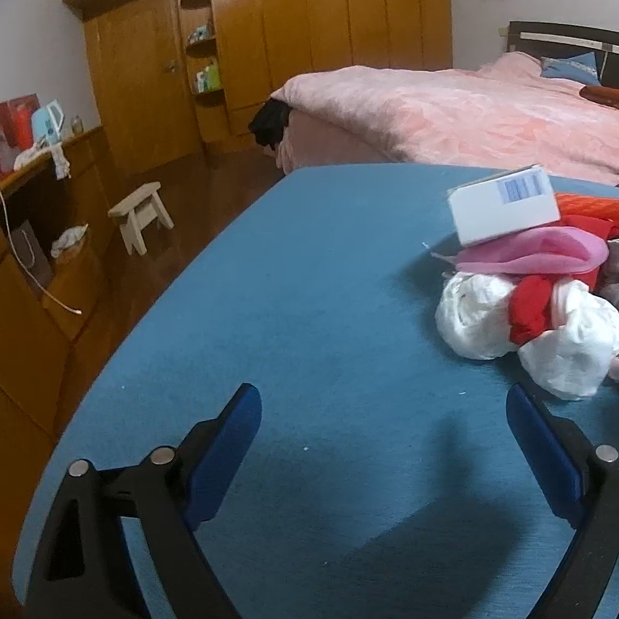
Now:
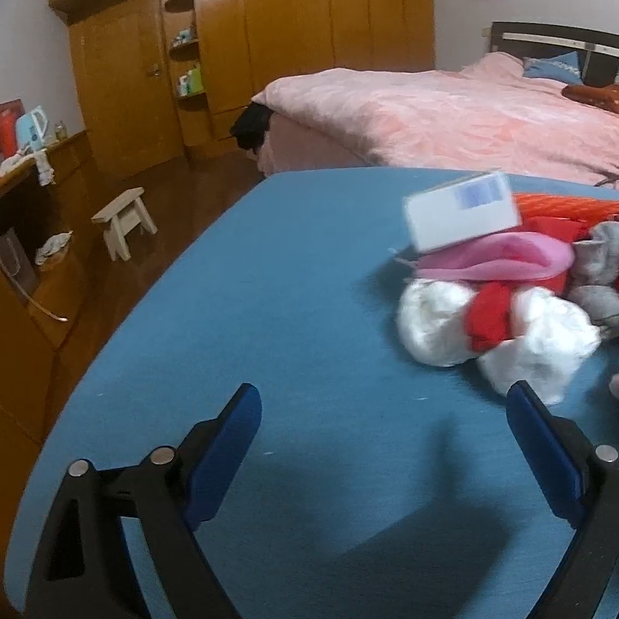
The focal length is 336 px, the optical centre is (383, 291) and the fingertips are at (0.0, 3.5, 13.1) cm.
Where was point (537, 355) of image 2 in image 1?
[578, 344]
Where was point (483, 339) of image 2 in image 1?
[524, 330]
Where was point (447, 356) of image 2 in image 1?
[488, 348]
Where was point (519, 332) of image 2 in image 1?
[560, 323]
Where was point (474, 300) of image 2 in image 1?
[515, 293]
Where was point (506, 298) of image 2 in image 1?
[547, 290]
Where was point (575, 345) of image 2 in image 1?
[610, 337]
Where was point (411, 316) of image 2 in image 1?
[451, 308]
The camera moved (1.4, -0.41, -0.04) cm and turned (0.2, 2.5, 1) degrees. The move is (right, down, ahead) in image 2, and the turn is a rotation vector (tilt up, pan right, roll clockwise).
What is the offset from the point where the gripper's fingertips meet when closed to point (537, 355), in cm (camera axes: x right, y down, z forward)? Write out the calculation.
Match in image 1: (578, 344)
Lens distortion: too large to triangulate
Depth by eye: about 13.7 cm
Right of the camera: about 6.9 cm
Down from the camera: about 2.8 cm
From the fingertips = (right, down, depth) - fingertips = (6.9, 2.8, 13.7) - (0.0, 3.5, 13.1) = (6.9, -0.7, 0.6) cm
Between the fingers? no
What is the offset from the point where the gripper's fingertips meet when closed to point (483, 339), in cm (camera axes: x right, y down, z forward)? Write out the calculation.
Match in image 1: (524, 330)
Lens distortion: too large to triangulate
Depth by eye: about 13.8 cm
Right of the camera: about 4.3 cm
Down from the camera: about 2.0 cm
From the fingertips = (right, down, depth) - fingertips = (4.3, 2.0, 13.8) - (0.0, 3.5, 13.1) = (4.3, -1.5, 0.7) cm
Between the fingers? maybe
